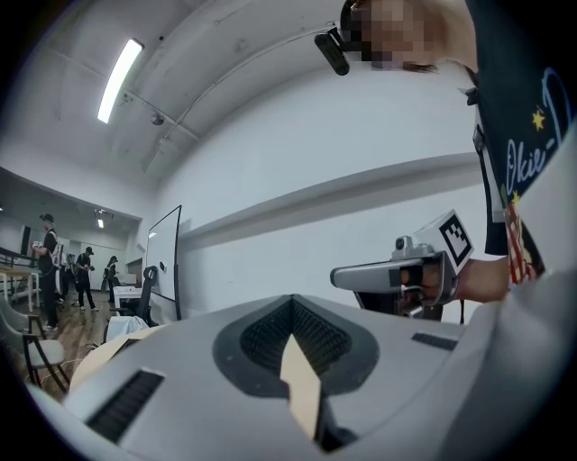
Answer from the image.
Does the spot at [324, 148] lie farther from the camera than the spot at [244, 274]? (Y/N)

N

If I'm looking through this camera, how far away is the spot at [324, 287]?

74.2 cm

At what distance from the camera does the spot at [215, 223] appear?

110.9 cm

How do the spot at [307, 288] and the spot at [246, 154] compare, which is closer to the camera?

the spot at [307, 288]

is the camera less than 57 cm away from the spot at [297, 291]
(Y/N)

N

